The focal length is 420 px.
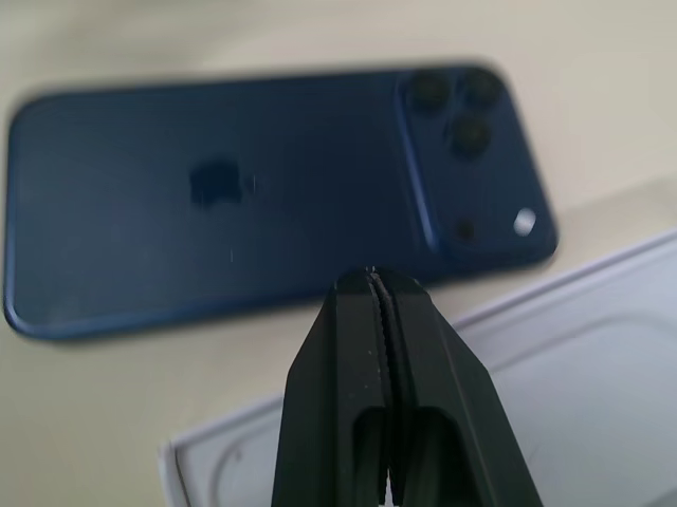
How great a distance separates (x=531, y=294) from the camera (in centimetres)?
13.2

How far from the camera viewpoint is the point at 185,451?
109 mm

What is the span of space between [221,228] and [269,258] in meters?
0.016

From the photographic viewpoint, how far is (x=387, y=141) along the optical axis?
0.133 m

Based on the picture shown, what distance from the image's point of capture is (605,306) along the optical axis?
5.23 inches

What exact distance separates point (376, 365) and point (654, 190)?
148 millimetres

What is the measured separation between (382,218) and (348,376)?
0.236ft

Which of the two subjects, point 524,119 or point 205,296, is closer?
point 205,296

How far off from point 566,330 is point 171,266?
4.69 inches

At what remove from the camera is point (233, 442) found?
111mm

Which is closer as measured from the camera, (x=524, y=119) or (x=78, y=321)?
(x=78, y=321)

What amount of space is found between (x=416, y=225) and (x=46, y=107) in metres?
0.115

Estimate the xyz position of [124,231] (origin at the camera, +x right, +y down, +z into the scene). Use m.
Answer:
(-0.058, -0.006, 0.115)

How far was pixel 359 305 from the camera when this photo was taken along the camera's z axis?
0.073 m

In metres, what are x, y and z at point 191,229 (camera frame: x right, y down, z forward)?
(-0.040, -0.007, 0.117)

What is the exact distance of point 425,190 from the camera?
0.129 meters

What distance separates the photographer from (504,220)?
130 millimetres

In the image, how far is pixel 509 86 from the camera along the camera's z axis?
14.5 centimetres

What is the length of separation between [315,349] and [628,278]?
12.3cm

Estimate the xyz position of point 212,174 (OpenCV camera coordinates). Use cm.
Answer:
(-3.5, -2.3, 12.2)
